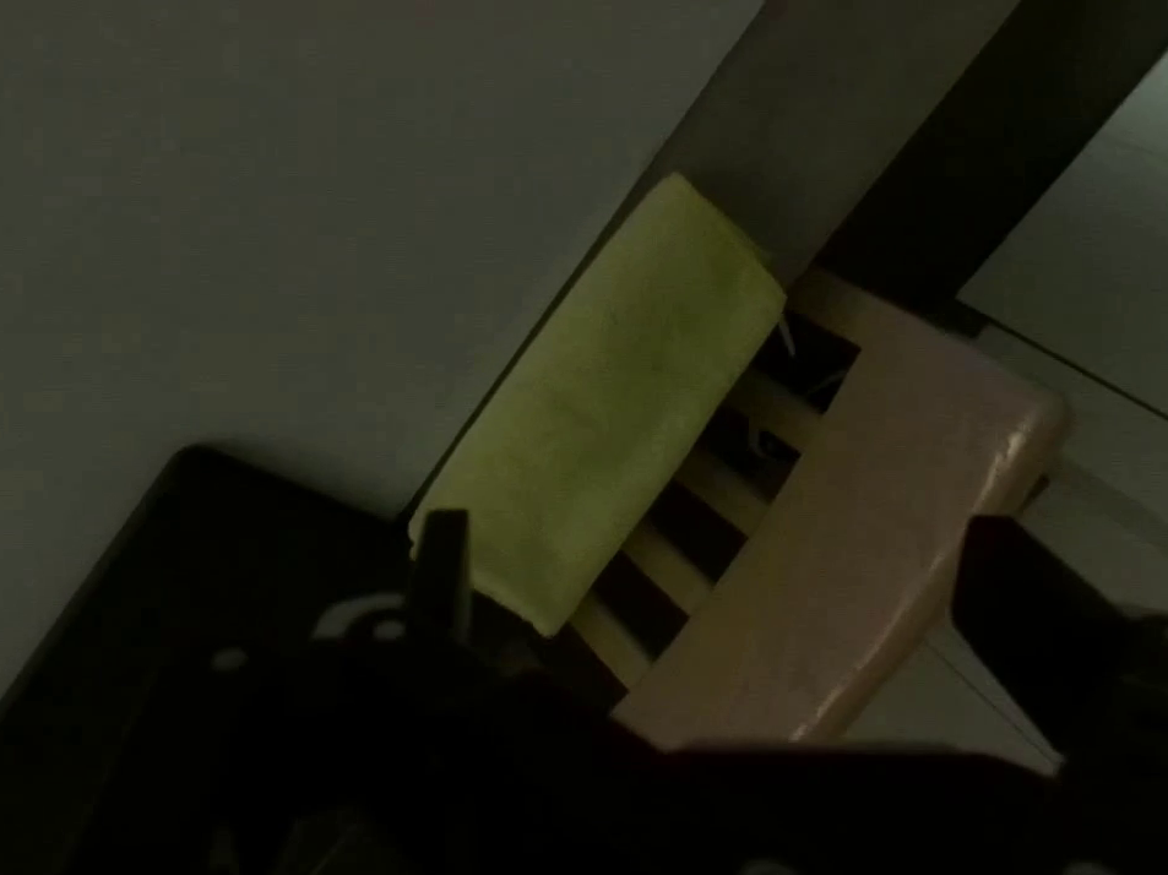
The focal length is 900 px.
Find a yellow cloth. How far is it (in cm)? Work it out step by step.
Location: (577, 443)
Edge pixels: (528, 347), (684, 457)
Size in pixels = √((684 - 528)² + (457 - 347)²) = 191 px
True size ≈ 9.4 cm
Distance from the camera = focal length × true size / size in pixels = 900 × 9.4 / 191 = 44.3 cm
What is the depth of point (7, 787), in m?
0.401
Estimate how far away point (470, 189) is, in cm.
36.0
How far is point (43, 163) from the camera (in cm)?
29.0
